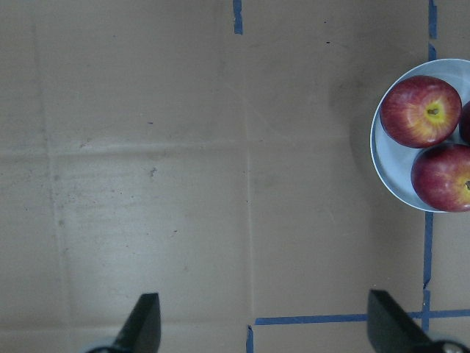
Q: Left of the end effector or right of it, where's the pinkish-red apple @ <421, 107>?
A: My answer: right.
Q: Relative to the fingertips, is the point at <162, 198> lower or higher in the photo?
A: The point at <162, 198> is higher in the photo.
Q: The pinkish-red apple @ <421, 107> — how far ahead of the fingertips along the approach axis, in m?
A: Approx. 0.206 m.
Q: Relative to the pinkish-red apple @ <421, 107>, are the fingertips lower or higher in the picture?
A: In the picture, the fingertips appear lower than the pinkish-red apple @ <421, 107>.
